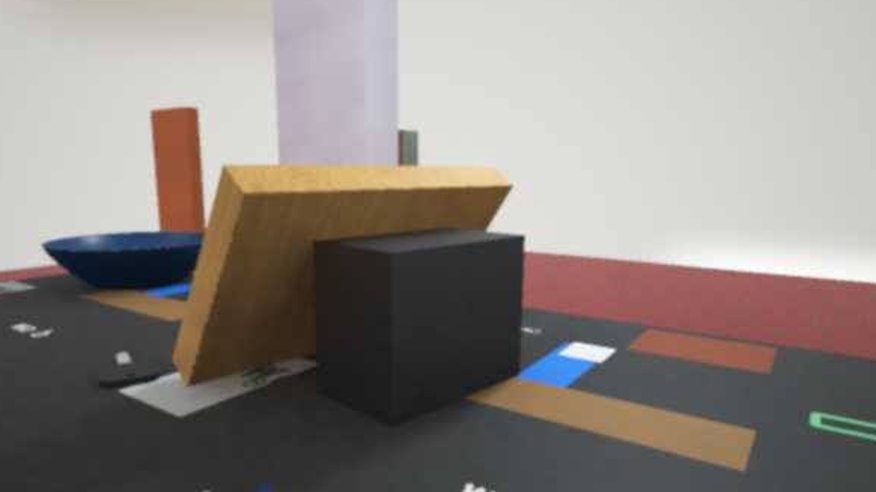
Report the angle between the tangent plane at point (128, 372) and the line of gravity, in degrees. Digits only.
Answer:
88
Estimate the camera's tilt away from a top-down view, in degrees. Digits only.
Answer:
83
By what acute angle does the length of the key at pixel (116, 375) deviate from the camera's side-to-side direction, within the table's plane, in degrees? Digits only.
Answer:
57
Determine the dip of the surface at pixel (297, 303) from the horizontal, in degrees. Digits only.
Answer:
56
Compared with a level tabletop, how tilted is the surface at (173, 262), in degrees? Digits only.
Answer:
50
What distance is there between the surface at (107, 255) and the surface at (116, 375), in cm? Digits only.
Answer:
20.6
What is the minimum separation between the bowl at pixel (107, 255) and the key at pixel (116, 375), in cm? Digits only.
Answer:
16.3
